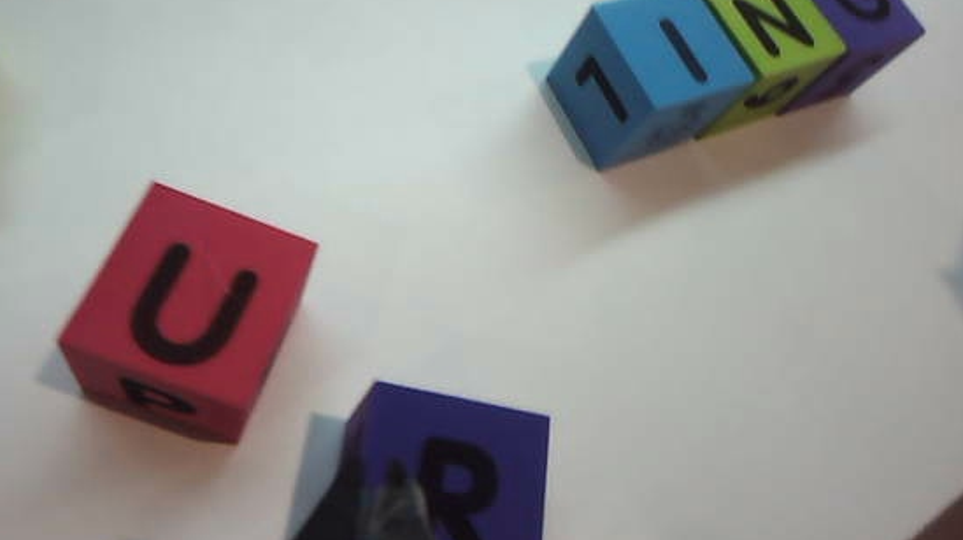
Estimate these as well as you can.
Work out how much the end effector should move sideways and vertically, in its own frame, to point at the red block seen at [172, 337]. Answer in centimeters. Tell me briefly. The gripper should go 6.3 centimeters left and 5.8 centimeters down.
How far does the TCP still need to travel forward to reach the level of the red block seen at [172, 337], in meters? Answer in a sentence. The remaining forward travel before the fingers are even with the red block seen at [172, 337] is 0.095 meters.
